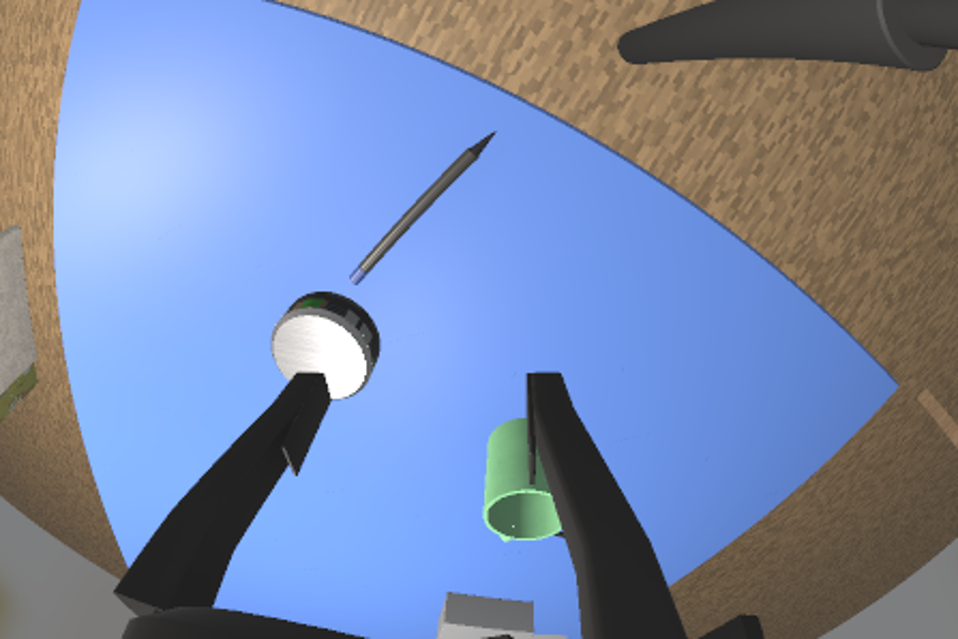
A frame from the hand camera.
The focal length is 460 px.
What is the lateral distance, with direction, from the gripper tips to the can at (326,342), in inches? 4 inches to the left
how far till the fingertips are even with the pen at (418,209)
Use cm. around 18 centimetres
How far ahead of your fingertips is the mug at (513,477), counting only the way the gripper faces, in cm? around 13 centimetres
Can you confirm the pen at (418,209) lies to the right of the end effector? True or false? false
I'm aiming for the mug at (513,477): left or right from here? right
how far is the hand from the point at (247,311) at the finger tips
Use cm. around 29 centimetres
